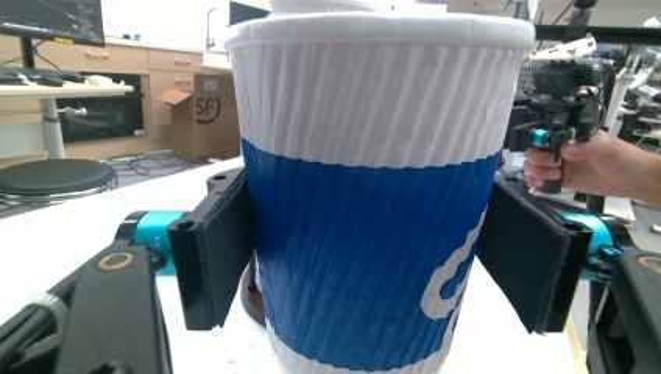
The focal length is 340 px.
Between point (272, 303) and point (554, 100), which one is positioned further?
point (554, 100)

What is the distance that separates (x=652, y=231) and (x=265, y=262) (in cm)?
318.5

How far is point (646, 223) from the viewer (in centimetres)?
247.0

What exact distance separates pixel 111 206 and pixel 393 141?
448 mm

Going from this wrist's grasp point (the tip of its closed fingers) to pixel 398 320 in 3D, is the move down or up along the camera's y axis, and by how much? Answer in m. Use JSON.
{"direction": "down", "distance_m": 0.023}

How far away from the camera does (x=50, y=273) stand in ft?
0.929

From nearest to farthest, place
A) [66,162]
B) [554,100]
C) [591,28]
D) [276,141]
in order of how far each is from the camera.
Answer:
[276,141], [554,100], [591,28], [66,162]

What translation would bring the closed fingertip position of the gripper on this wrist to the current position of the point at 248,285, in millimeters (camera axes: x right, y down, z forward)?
(-76, 72, 158)

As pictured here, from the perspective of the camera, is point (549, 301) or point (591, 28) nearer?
point (549, 301)

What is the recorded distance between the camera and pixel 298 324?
3.32 inches

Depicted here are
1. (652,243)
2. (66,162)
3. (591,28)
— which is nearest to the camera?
(591,28)

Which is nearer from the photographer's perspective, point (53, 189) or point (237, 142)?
point (53, 189)

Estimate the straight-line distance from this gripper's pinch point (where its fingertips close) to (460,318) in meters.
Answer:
0.227

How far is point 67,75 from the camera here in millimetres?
1422

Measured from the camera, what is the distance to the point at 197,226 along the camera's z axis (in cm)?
7.0

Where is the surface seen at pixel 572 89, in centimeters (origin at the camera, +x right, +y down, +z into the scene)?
(23.3, -9.4, 32.3)

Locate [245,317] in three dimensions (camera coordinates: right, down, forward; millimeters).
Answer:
(-66, 101, 260)

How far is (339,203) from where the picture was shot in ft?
0.222

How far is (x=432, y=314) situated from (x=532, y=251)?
0.087 ft

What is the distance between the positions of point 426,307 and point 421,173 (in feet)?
0.112

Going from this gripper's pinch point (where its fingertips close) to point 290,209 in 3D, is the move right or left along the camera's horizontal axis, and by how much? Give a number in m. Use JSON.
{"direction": "left", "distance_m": 0.018}

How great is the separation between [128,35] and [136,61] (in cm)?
29.6

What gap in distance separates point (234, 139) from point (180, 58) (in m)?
0.785

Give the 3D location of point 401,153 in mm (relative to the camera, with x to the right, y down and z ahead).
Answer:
(13, -6, 63)

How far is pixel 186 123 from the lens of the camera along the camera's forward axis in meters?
2.543

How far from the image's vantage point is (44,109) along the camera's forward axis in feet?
5.163

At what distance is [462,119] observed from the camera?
0.203 feet
